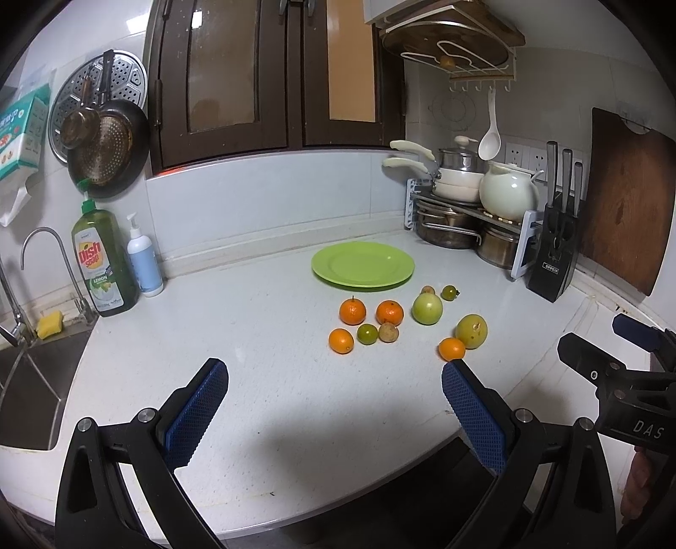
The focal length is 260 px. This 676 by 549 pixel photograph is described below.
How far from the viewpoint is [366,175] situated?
679 mm

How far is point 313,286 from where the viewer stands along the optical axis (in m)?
0.496

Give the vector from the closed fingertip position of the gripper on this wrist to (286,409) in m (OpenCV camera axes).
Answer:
(-0.054, 0.102, 0.133)

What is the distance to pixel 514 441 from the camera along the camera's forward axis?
54mm

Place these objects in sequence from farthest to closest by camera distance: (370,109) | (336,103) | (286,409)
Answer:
(370,109), (336,103), (286,409)

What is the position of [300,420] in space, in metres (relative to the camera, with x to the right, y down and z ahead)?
(-0.037, 0.144, 0.251)

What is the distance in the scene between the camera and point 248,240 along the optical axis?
0.612 meters

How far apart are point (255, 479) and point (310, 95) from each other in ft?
2.602

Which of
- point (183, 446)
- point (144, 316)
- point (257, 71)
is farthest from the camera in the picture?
point (257, 71)

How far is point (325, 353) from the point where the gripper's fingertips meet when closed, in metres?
0.220

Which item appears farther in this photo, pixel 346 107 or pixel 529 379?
pixel 346 107

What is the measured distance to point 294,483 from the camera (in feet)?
0.614

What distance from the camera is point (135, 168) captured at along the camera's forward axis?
0.391m

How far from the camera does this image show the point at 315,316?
0.418 metres

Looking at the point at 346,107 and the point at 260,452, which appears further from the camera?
the point at 346,107

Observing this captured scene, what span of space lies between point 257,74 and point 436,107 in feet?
1.740

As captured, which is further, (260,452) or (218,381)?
(260,452)

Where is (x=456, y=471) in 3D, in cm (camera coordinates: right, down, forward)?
(13.1, 20.0, 20.7)

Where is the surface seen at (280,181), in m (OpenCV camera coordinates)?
(-0.132, -0.255, 0.586)

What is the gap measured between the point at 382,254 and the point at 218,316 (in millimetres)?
387

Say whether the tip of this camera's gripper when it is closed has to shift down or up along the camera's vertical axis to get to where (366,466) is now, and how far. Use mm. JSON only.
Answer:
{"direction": "down", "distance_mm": 136}

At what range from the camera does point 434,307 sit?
0.372 meters

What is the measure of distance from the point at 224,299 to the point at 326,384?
0.276m

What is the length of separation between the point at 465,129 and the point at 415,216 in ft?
1.091

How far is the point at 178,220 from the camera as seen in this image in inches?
20.22

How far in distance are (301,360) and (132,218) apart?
437mm

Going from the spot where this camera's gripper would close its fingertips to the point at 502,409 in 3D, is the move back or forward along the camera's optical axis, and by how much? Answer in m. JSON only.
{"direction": "back", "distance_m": 0.064}
